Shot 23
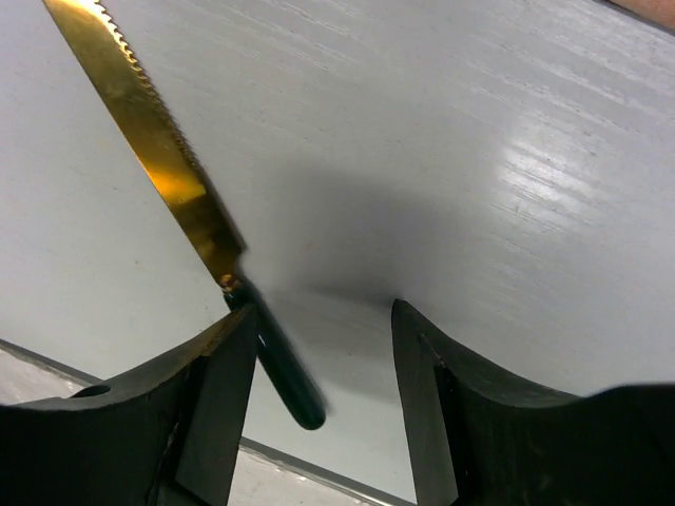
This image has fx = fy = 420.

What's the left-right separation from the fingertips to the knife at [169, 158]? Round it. 0.05m to the left
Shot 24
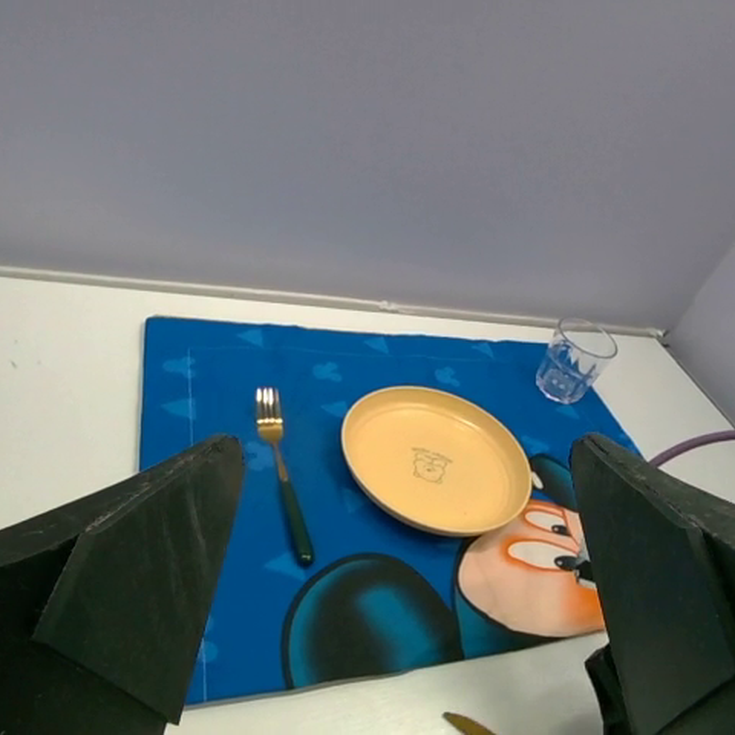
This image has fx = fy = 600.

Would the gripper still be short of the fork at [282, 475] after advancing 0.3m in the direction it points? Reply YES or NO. NO
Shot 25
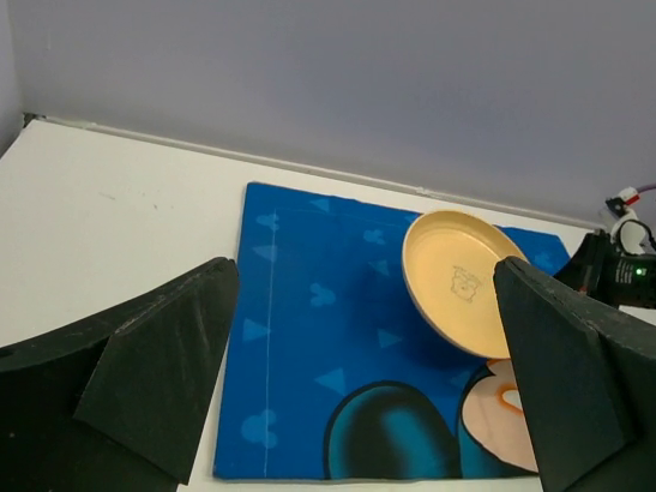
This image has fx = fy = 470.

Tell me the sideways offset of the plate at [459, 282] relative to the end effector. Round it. 0.10m to the right
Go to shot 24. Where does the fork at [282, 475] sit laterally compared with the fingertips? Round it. 0.13m to the left
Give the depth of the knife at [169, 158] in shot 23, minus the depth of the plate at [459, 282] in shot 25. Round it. -0.44m
